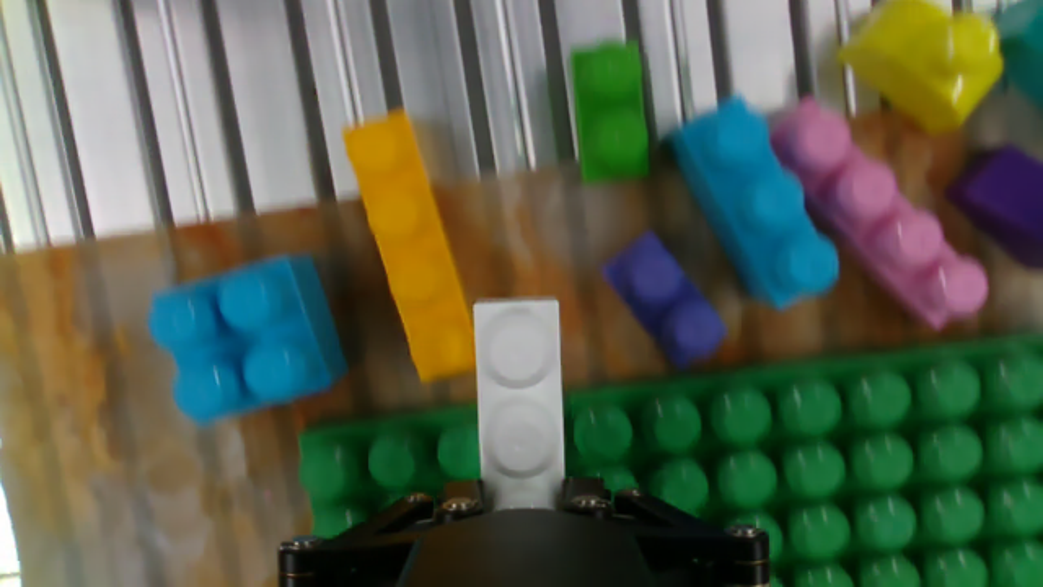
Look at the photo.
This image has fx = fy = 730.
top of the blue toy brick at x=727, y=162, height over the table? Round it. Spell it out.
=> six centimetres
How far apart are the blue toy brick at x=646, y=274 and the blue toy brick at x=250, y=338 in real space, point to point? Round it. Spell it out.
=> eighteen centimetres
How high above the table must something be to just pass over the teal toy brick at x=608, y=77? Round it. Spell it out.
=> four centimetres
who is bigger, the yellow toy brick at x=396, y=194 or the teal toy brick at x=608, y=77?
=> the yellow toy brick
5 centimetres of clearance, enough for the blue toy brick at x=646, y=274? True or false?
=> true
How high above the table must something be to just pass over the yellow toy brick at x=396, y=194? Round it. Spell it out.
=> four centimetres
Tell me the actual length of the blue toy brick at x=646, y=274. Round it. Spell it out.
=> six centimetres
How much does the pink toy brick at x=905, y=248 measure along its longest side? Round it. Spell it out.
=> twelve centimetres
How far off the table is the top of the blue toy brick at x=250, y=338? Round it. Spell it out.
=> six centimetres
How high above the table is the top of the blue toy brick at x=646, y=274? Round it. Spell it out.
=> four centimetres
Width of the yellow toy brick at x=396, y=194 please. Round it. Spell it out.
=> three centimetres
